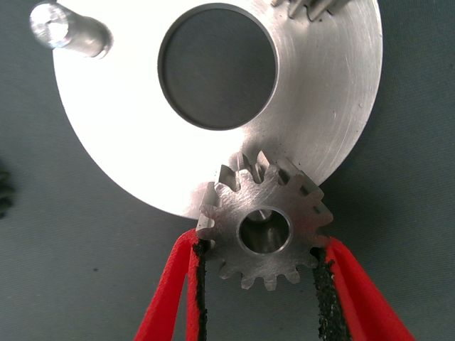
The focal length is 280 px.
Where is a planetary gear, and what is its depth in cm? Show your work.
Position in the image: (266, 228)
Edge pixels: (205, 194), (313, 247)
Size in pixels = sqrt((313 - 205)^2 + (247 - 194)^2) = 120 px
True size ≈ 3.8 cm
Distance = focal length * true size / size in pixels = 280 * 3.8 / 120 = 8.9 cm
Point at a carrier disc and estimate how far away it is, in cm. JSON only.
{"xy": [334, 106], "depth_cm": 11.0}
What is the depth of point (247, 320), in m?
0.158
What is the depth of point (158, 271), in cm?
14.7
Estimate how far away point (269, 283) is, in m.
0.089
